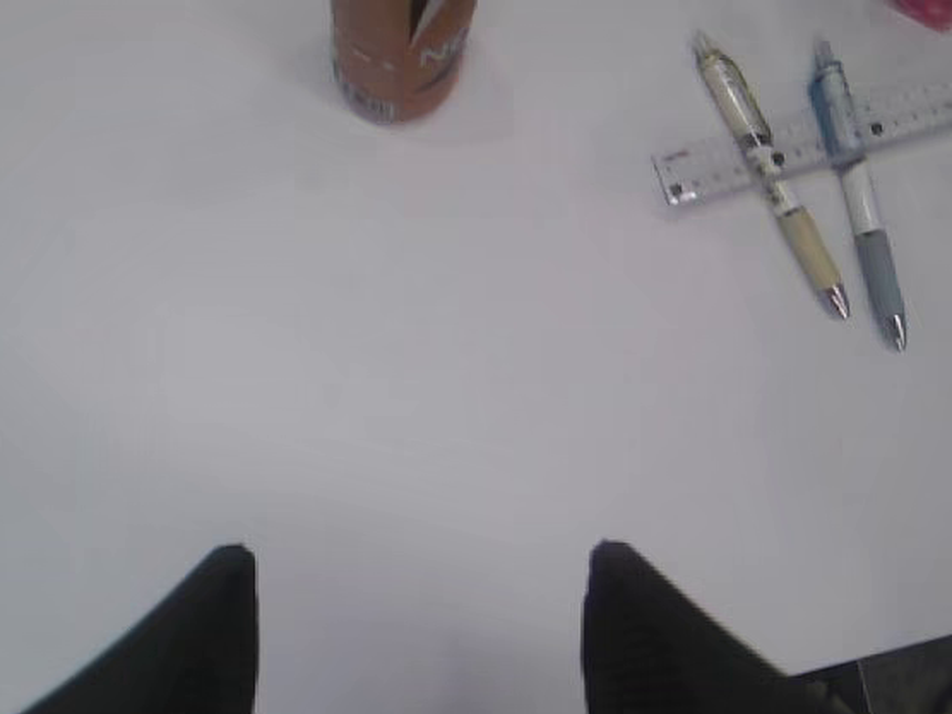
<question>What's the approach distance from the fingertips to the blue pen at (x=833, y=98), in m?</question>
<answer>0.313 meters</answer>
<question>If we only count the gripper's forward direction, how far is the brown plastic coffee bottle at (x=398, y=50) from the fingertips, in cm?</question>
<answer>24.1 centimeters</answer>
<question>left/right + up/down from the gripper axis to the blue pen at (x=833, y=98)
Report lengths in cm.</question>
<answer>Right 19.3 centimeters, up 5.4 centimeters</answer>
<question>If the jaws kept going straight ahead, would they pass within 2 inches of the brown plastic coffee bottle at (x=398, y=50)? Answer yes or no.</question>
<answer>No</answer>
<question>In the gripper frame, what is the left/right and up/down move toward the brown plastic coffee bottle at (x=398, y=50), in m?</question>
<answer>Left 0.007 meters, up 0.075 meters</answer>
